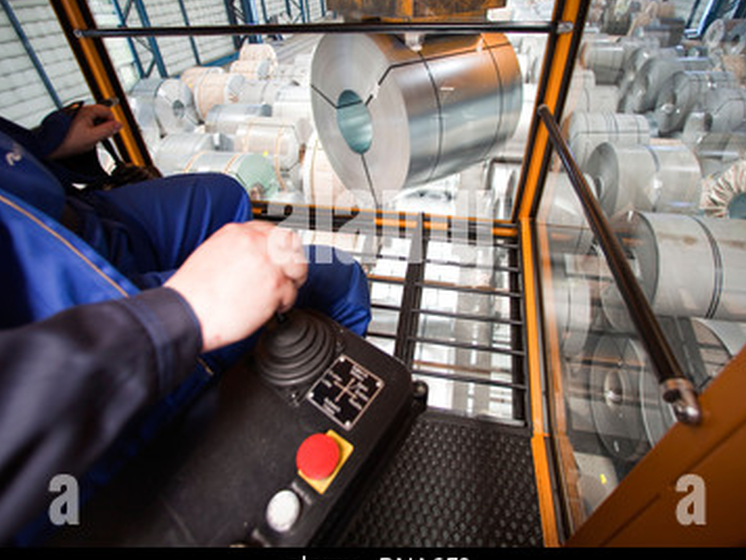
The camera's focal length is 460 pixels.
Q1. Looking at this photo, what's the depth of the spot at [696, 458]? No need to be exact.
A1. approx. 345mm

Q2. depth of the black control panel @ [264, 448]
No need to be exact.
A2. approx. 411mm

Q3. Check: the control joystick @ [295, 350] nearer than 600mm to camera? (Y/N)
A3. Y

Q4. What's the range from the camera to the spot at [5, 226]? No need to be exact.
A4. approx. 369mm

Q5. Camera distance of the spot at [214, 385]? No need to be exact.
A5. approx. 452mm

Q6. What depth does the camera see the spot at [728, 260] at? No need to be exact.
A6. approx. 659mm

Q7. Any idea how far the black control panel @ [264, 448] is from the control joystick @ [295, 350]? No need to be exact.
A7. approx. 92mm

